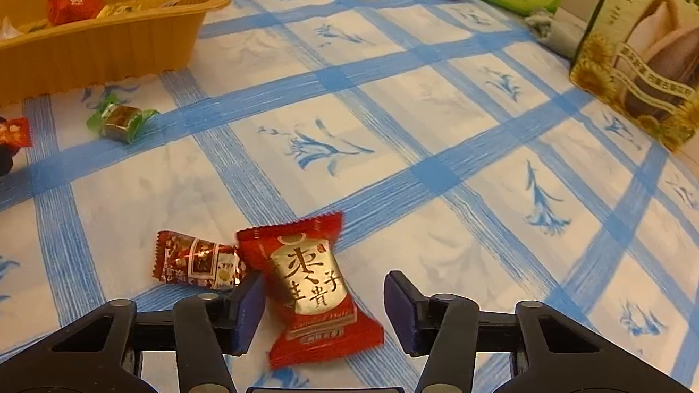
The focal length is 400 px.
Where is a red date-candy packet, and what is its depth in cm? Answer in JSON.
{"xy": [324, 323], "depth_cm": 15.3}
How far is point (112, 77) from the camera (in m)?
0.267
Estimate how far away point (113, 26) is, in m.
0.222
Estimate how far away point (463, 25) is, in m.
0.436
